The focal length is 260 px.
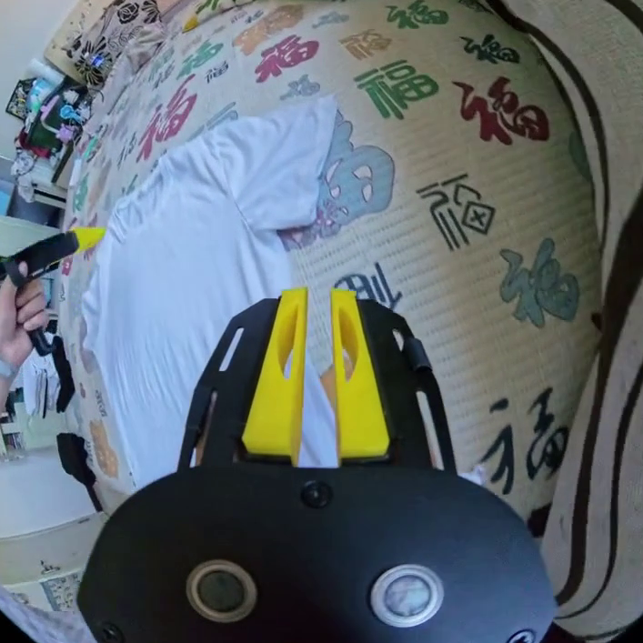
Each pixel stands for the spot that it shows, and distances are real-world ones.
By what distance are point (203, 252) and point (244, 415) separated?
289mm

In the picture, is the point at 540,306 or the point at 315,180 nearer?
the point at 540,306

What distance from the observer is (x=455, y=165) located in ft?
0.66

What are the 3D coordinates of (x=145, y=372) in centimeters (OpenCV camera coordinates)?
(-28.1, 8.7, 35.2)

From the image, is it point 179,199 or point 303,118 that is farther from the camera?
point 179,199

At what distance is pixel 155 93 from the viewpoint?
1.384 ft

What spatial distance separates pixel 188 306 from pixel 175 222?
0.14 meters

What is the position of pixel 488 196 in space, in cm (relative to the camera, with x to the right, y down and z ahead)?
(15.7, -11.2, 19.0)

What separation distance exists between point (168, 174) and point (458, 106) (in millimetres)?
439

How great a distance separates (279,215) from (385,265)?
0.12 m

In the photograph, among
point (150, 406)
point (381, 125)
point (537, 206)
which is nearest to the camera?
point (537, 206)

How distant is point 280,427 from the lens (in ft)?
0.21

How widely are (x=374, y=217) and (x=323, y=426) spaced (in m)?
0.21

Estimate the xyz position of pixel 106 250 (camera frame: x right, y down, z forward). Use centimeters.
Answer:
(-47.3, -14.4, 43.0)

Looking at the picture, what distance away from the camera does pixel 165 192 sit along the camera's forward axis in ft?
1.12

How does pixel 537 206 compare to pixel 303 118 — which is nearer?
pixel 537 206

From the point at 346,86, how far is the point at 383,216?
19.4 centimetres

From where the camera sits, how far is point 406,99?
0.21 m

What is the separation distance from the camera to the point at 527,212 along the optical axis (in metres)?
0.18

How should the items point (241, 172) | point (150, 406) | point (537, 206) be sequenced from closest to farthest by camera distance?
1. point (537, 206)
2. point (241, 172)
3. point (150, 406)

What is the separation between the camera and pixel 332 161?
0.24 metres

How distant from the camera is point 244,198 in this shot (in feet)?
0.90

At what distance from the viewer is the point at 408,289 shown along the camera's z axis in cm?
21.6
